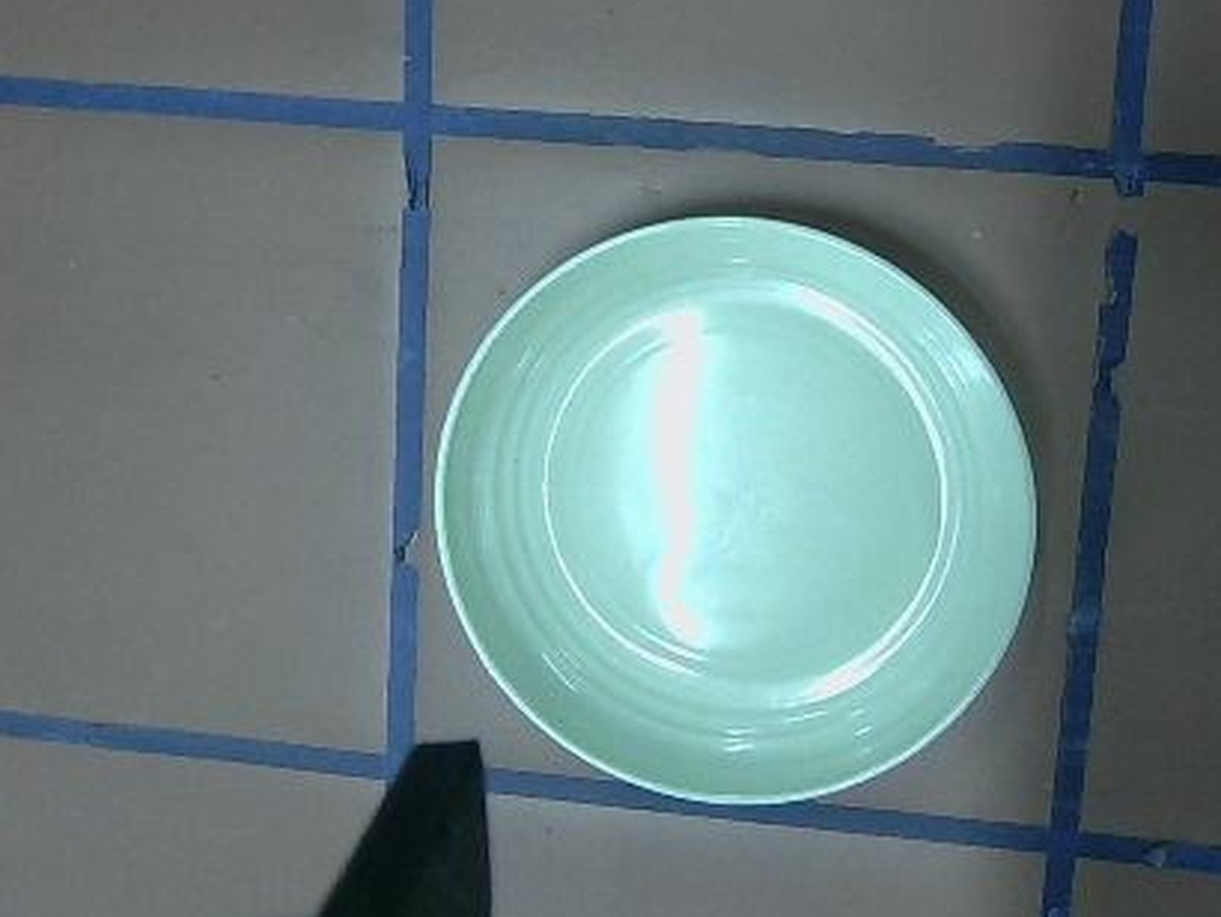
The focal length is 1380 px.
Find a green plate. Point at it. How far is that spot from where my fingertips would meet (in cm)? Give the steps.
Where the fingertips would meet: pixel (894, 767), depth ≈ 16.0 cm
Green plate: pixel (737, 510), depth ≈ 48.4 cm
Ahead = object depth - fingertip depth = 48.4 - 16.0 = 32.4 cm
Right of the fingertips ≈ -3.2 cm
Down from the fingertips ≈ 2.8 cm
Total distance = √(ahead² + right² + down²) = √(32.4² + (-3.2)² + 2.8²) = 32.7 cm
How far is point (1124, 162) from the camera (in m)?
0.459
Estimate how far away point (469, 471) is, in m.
0.479
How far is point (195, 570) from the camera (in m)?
0.512
